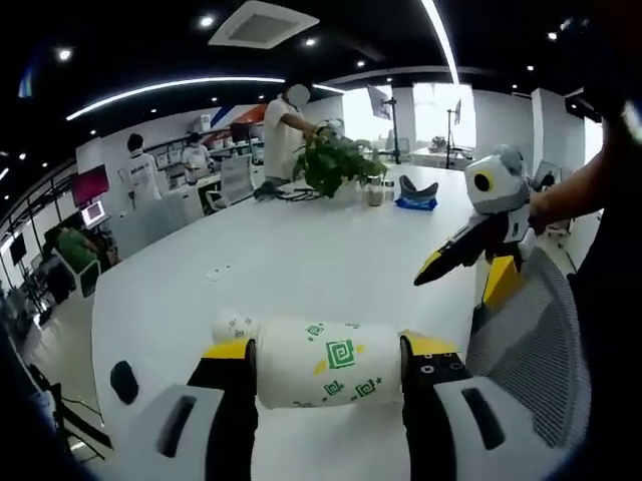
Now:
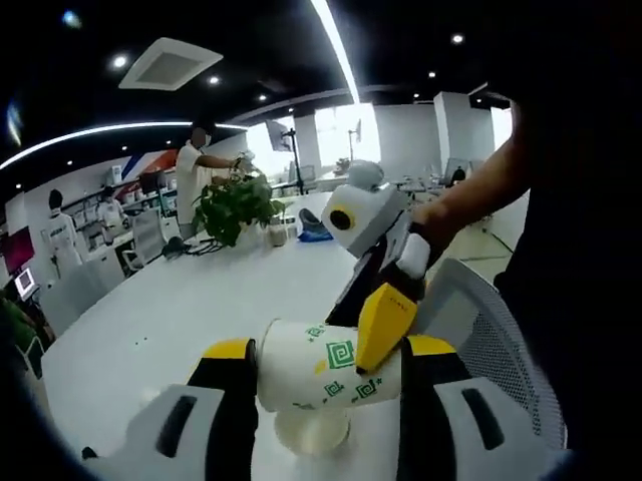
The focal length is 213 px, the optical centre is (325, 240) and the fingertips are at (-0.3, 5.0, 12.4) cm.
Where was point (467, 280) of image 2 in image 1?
[548, 269]
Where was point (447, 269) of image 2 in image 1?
[535, 257]
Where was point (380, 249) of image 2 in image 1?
[497, 220]
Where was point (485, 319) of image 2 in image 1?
[554, 307]
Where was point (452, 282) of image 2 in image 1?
[536, 268]
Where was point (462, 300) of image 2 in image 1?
[540, 286]
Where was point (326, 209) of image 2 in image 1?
[471, 171]
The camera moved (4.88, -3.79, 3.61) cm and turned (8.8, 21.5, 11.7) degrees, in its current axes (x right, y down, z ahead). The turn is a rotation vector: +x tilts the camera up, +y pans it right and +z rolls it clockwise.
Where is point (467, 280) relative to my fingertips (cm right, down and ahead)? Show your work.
Match in image 1: (548, 269)
Lens distortion: too large to triangulate
Estimated depth ~ 24.6 cm
Right of the camera ~ 20.0 cm
Down from the camera ~ 5.5 cm
Offset = (right, down, depth) - fingertips = (20.0, 5.5, 24.6) - (-0.3, 5.0, 12.4) = (20.3, 0.5, 12.2) cm
If I closed now, would that point be between the fingertips? no
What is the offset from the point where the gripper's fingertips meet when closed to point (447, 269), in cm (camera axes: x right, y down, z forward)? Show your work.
Match in image 1: (535, 257)
Lens distortion: too large to triangulate
Estimated depth ~ 29.3 cm
Right of the camera ~ 19.3 cm
Down from the camera ~ 4.5 cm
Offset = (right, down, depth) - fingertips = (19.3, 4.5, 29.3) - (-0.3, 5.0, 12.4) = (19.6, -0.5, 16.9) cm
If I closed now, would that point be between the fingertips? no
